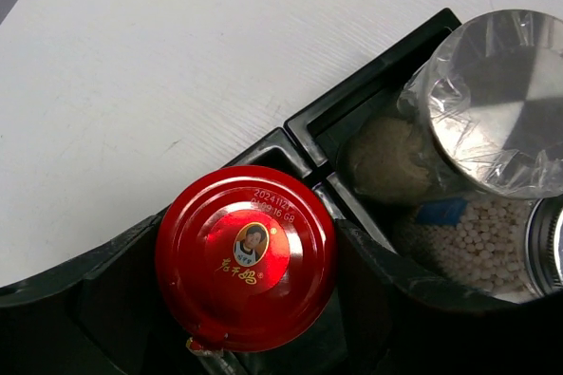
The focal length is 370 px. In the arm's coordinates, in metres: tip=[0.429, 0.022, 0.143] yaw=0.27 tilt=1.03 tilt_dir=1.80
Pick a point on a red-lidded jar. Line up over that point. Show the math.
Red-lidded jar: pixel (247, 266)
Going straight down, the gripper lands at: (249, 226)
Offset right in the image ~ -0.002 m
Offset up in the image ~ -0.014 m
Image right, in the arm's axes = (cos(yaw), sin(yaw)) = (cos(0.27), sin(0.27)) = (0.964, 0.267)
Image up, in the arm's axes = (-sin(yaw), cos(yaw)) = (-0.267, 0.964)
Move = offset right * image right + offset up * image up = -0.002 * (0.964, 0.267) + (-0.014) * (-0.267, 0.964) = (0.002, -0.014) m
Target = tip + move = (0.429, 0.022) + (0.002, -0.014) = (0.431, 0.008) m
Distance to move = sqrt(0.002**2 + (-0.014)**2) = 0.014 m
Lined up to begin with (within 0.02 m)? 0.014 < 0.02, so yes
